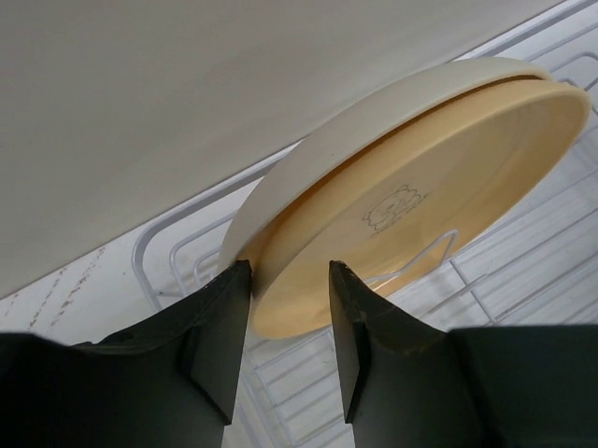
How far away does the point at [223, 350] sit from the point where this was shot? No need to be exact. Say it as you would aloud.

ten centimetres

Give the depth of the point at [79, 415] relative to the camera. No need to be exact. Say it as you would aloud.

four centimetres

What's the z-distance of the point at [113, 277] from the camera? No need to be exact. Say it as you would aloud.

thirty-one centimetres

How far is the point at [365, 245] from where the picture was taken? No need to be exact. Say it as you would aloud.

twenty-two centimetres

